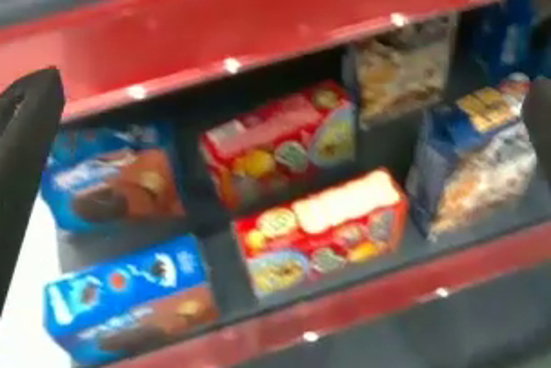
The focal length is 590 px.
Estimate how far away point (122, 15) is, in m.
0.231
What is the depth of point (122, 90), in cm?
24.5
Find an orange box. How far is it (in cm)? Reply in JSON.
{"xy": [337, 228], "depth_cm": 52.5}
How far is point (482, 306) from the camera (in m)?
0.950
